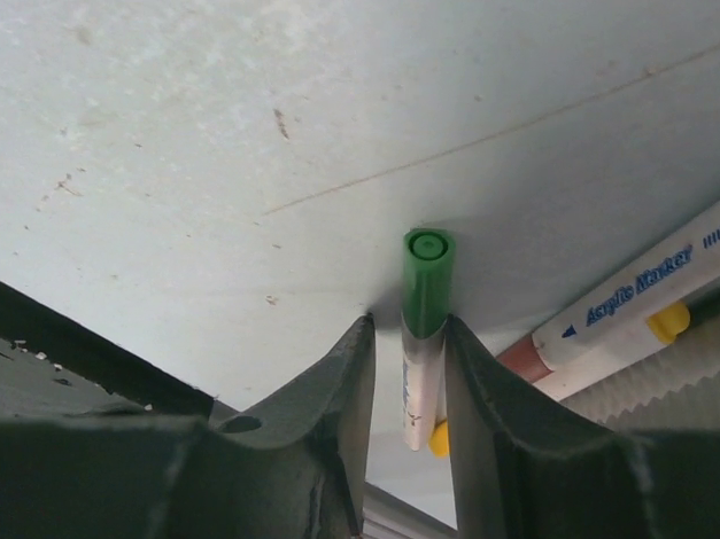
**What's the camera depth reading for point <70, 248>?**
Approximately 14.2 centimeters

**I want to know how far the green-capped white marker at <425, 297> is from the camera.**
Approximately 12.4 centimeters

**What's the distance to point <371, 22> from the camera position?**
Approximately 8.1 centimeters

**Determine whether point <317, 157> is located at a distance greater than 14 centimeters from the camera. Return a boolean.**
False

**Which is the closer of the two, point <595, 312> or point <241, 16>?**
Point <241, 16>

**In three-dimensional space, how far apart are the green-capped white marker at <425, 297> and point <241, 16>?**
Approximately 7.3 centimeters

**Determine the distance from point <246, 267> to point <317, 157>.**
Approximately 4.6 centimeters

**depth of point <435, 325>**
Approximately 13.4 centimeters

